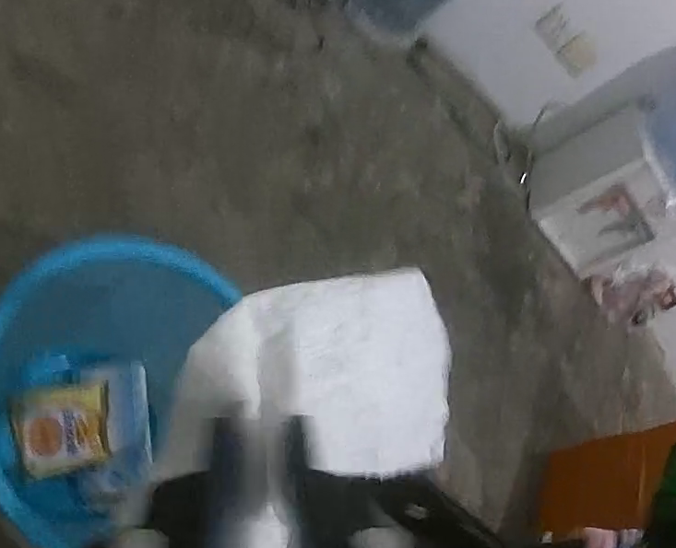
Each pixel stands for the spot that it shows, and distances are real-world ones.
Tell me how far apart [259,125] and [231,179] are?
12.9 centimetres

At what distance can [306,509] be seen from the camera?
3.64 inches

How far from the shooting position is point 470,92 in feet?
4.738

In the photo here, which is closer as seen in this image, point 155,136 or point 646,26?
point 155,136

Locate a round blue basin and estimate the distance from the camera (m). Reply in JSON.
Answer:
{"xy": [0, 347], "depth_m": 0.338}

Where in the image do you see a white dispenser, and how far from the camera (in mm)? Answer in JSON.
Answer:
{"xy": [590, 172], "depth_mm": 1297}

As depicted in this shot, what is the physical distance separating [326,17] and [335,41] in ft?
0.236

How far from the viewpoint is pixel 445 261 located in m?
1.050

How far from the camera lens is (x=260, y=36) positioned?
957mm

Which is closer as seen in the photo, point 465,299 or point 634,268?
point 465,299

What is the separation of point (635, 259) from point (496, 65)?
64.5 cm

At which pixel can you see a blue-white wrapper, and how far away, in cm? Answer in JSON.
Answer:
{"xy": [129, 393], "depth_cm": 48.7}

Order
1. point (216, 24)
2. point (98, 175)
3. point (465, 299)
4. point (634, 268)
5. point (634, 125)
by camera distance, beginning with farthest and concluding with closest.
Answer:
point (634, 268), point (634, 125), point (465, 299), point (216, 24), point (98, 175)

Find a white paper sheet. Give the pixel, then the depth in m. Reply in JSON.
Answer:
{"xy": [341, 356], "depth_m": 0.139}

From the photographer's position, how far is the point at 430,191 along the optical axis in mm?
1105

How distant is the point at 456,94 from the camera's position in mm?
1377

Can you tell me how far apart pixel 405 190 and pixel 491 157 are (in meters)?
0.419

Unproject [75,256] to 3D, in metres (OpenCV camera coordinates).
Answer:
(-0.184, -0.014, 0.372)

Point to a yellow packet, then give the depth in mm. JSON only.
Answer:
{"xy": [62, 430], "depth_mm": 444}

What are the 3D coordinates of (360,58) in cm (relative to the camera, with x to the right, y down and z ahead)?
(5.5, -45.1, 113.9)

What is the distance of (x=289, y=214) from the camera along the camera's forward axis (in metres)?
0.829

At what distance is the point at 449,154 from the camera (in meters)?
1.218
